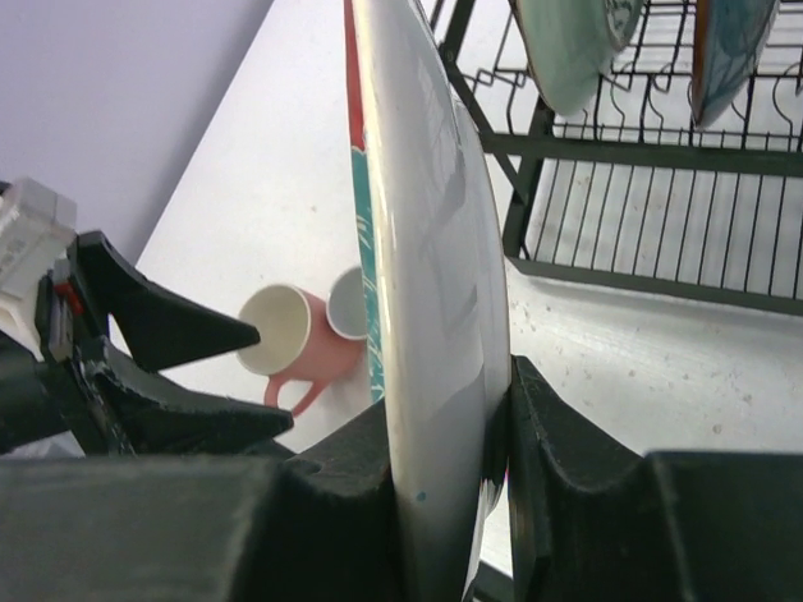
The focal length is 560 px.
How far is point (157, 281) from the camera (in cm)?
68.5
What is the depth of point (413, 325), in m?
0.083
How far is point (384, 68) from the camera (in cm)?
8.1
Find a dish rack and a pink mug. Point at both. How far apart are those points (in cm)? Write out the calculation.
Dish rack: at (740, 212), depth ≈ 47.8 cm
Pink mug: at (301, 352), depth ≈ 46.2 cm
Offset across the image ≈ 39.3 cm
Depth offset = 47.8 − 46.2 = 1.6 cm
Total distance = √(offset across the image² + depth offset²) = √(39.3² + 1.6²) = 39.3 cm
